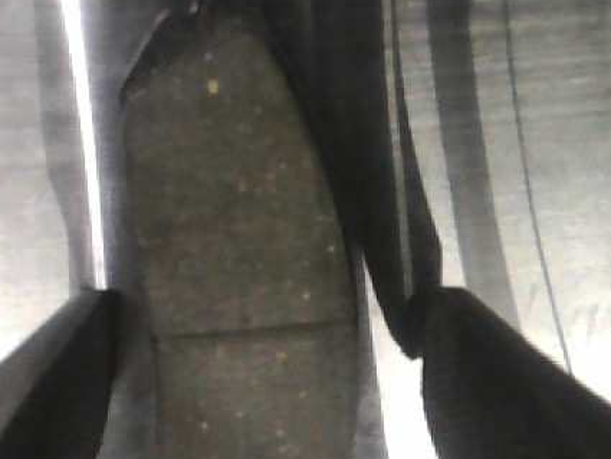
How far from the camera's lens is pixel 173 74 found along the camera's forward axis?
0.11 meters

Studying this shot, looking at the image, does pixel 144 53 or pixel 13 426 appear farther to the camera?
pixel 144 53

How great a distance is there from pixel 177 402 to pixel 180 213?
3.2 centimetres

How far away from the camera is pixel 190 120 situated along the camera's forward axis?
10.7 centimetres

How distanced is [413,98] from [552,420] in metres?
0.06

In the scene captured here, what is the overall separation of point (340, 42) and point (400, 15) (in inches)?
0.43

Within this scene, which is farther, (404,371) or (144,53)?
(404,371)

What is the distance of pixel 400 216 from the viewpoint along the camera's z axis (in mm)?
127

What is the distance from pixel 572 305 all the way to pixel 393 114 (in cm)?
5.0

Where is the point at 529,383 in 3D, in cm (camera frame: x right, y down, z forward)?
(2.6, 1.8, 8.8)

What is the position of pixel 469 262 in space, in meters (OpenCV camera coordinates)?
(0.030, 0.006, 0.131)

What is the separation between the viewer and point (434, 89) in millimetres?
120

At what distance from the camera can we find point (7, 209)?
0.391ft

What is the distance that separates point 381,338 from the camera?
0.13m

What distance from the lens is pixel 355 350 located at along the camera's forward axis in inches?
4.82

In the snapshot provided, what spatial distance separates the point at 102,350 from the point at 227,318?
0.02 meters

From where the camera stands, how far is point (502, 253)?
131mm

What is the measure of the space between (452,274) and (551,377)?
0.04 metres

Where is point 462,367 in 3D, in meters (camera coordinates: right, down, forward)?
(0.022, 0.019, 0.104)

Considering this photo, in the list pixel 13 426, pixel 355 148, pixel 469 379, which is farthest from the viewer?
pixel 355 148

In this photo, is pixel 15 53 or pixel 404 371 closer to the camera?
pixel 15 53

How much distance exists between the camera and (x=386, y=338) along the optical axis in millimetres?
133

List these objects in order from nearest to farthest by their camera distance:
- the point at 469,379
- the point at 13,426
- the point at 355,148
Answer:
the point at 13,426 → the point at 469,379 → the point at 355,148
